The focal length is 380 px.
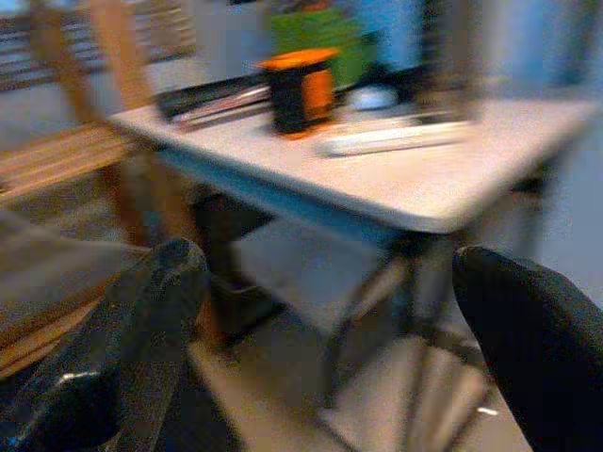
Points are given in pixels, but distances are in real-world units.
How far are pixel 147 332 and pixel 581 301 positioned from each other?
7.9 centimetres

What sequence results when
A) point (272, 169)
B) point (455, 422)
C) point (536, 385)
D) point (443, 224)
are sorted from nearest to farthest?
point (536, 385) → point (443, 224) → point (272, 169) → point (455, 422)

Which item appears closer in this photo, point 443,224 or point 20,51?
point 443,224

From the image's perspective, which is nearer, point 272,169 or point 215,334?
point 272,169

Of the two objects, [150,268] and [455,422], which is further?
[455,422]

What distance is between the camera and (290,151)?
1.475 ft

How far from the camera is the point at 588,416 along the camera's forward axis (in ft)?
0.208

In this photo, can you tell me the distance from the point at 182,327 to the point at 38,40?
1.127 m

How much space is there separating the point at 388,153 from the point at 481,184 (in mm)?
102

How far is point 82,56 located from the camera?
0.961 meters

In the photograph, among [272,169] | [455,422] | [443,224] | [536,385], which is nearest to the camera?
[536,385]

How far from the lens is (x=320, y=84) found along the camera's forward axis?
18.04 inches

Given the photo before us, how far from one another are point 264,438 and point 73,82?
0.990 m

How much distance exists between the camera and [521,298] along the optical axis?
0.244 ft

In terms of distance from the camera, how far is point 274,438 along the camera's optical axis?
86.4 cm

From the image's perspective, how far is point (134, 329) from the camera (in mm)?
63

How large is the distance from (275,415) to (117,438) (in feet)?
3.118

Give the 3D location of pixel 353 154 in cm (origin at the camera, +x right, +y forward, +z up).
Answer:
(5.6, 41.1, 7.2)

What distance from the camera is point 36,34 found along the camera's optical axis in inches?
35.72

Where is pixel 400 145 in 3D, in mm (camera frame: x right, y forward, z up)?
(105, 403, 81)

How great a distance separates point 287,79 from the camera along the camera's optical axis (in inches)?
17.58

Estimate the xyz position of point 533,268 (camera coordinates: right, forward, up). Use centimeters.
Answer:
(4.8, 7.9, -1.0)
